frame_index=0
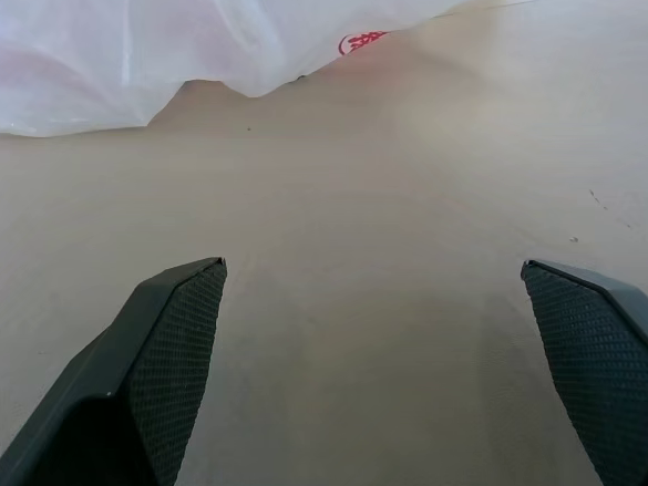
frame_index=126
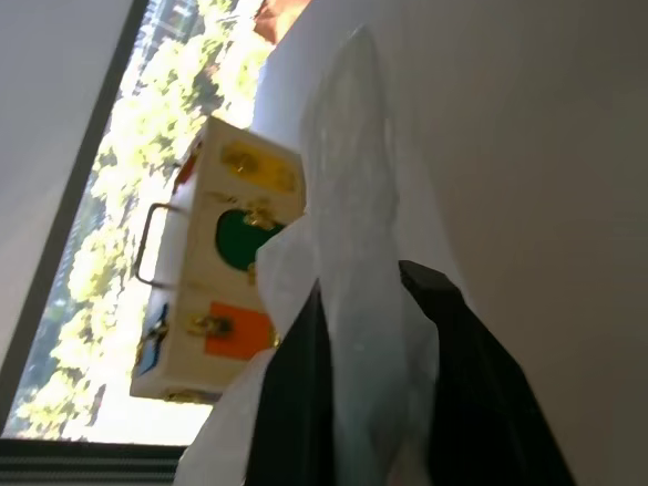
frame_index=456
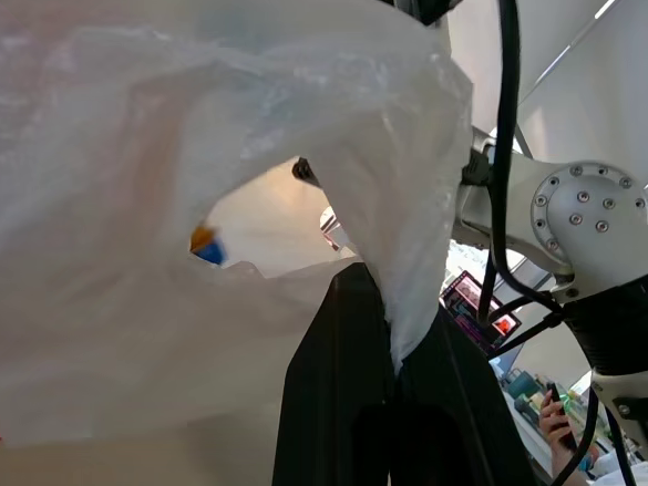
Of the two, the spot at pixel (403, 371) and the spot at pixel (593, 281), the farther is the spot at pixel (593, 281).
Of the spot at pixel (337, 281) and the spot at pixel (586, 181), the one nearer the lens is the spot at pixel (337, 281).
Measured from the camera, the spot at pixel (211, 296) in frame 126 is 417 mm away.
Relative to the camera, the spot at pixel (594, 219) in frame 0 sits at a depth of 128 mm.
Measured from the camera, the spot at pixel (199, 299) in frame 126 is 409 mm away.
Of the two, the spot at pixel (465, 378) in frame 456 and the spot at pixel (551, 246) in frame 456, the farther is the spot at pixel (551, 246) in frame 456.
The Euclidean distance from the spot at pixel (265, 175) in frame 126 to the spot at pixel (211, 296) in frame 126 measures 169 mm.
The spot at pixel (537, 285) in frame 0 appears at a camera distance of 94 mm.
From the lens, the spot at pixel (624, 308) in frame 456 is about 204 mm away.
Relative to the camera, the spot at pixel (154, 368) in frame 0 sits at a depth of 66 mm.
